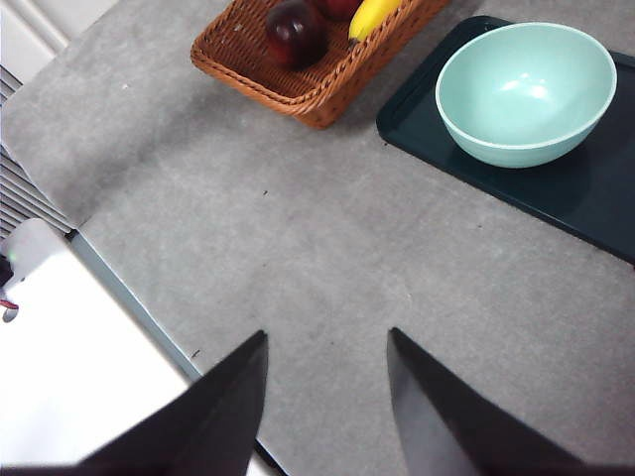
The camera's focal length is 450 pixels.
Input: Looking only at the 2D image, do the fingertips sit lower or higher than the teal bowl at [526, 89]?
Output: The fingertips are lower in the 2D image.
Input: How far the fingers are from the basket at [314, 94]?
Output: 29.5 cm in a straight line.
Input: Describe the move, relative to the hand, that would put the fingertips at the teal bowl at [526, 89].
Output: Shift 16.8 cm right, 5.1 cm up and 29.1 cm forward.
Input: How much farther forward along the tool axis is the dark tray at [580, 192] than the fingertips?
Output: 21.5 cm forward.
